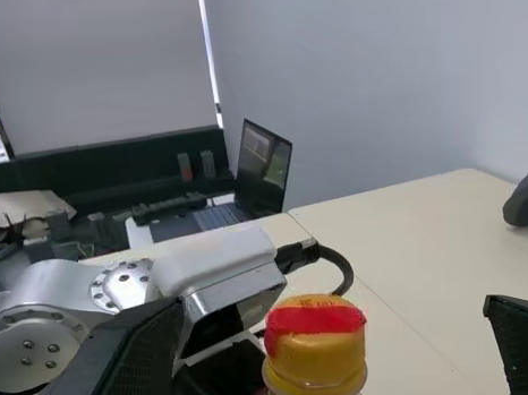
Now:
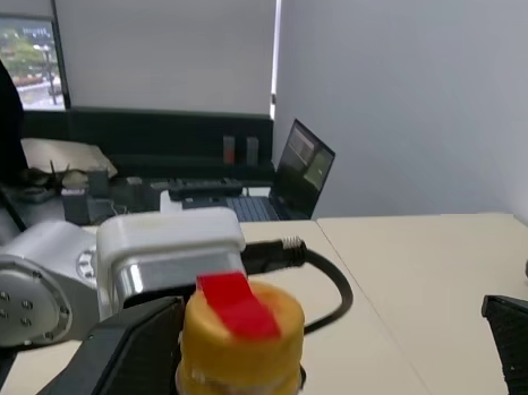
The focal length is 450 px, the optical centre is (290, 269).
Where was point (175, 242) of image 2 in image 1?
moved
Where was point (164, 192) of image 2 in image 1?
[129, 220]
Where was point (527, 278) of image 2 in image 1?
[507, 224]
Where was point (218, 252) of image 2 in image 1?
moved
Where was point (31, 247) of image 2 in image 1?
moved
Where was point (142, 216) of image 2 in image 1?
moved
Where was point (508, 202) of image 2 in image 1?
[470, 156]
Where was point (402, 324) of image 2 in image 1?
[397, 293]
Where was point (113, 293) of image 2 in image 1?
moved
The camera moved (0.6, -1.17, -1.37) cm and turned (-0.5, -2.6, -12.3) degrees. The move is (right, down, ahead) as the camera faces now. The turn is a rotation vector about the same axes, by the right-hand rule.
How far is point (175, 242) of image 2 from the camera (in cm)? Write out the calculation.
Match in image 1: it moved, so can't triangulate
Depth ≈ 13.4 cm
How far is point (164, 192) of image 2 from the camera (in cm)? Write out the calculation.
Match in image 1: (129, 220)
Lens distortion: small
Corrected for the turn = (129, 220) rotated by (0.5, 2.6, 12.3) degrees = (166, 186)
Shift in y = 186 - 192 = -6 px, too small to triangulate
Depth ≈ 97.4 cm
